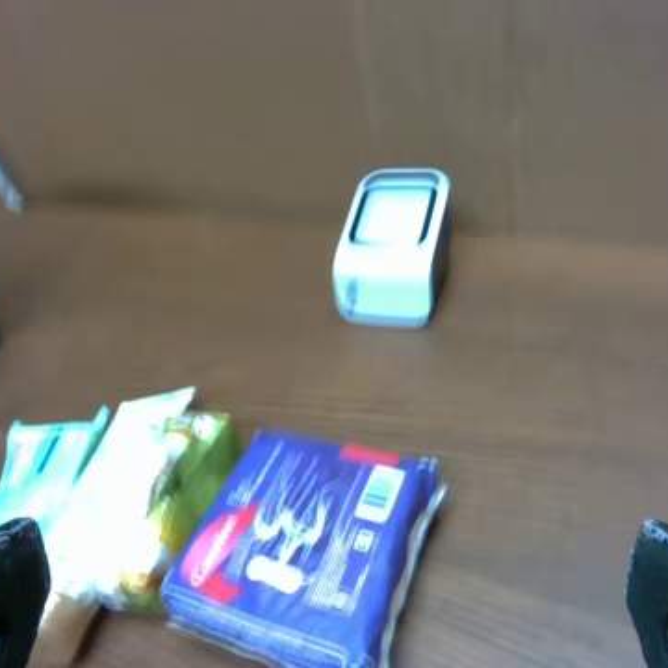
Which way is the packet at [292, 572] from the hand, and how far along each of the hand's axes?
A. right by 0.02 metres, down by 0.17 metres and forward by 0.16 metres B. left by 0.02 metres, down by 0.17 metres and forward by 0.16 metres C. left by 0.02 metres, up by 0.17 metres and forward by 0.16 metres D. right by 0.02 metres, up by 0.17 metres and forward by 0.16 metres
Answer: B. left by 0.02 metres, down by 0.17 metres and forward by 0.16 metres
